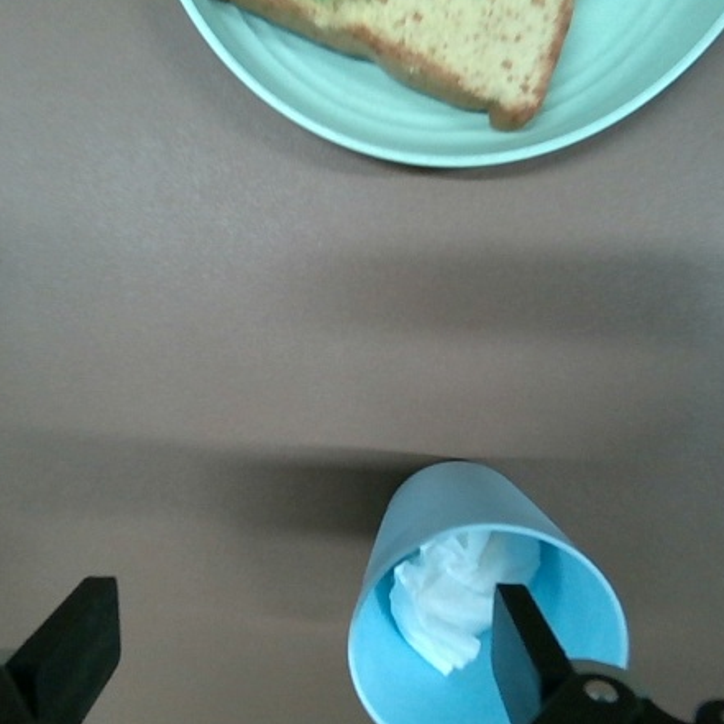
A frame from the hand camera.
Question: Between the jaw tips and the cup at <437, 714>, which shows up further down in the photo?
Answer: the cup at <437, 714>

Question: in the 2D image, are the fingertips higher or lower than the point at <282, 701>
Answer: higher

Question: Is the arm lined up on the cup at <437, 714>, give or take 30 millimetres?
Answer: no

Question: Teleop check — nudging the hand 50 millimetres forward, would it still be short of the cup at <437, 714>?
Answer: no

